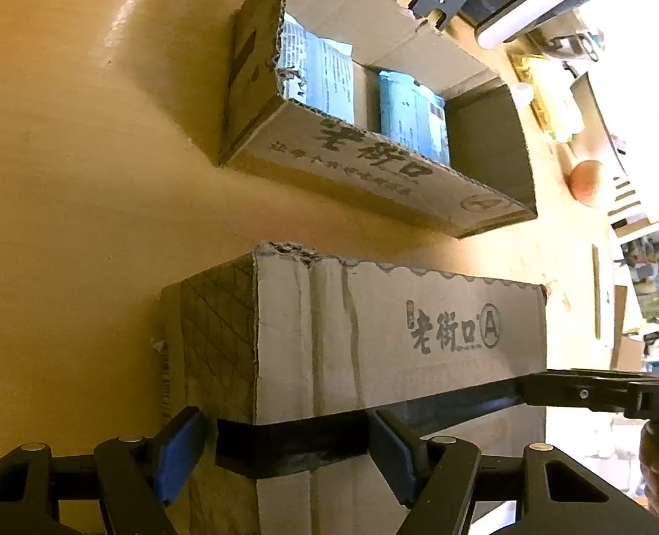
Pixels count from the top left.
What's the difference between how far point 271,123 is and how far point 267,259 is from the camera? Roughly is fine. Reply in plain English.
The depth offset of point 271,123 relative to point 267,259 is 72 mm.

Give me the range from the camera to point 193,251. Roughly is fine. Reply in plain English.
Point 193,251 has a depth from the camera of 225 mm.

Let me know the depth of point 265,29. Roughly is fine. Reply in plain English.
The depth at point 265,29 is 212 mm.

